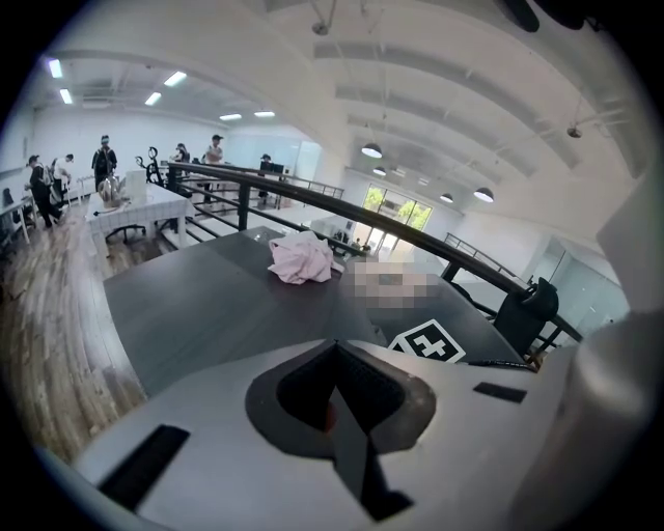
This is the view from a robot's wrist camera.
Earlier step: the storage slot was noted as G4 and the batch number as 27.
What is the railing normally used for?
Keeping people from falling
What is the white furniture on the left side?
It is a table.
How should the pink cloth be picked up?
Pinch a raised fold gently
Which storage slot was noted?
The storage slot noted was G4.
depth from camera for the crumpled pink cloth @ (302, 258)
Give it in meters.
0.54 metres
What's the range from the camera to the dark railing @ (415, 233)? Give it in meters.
0.76 metres
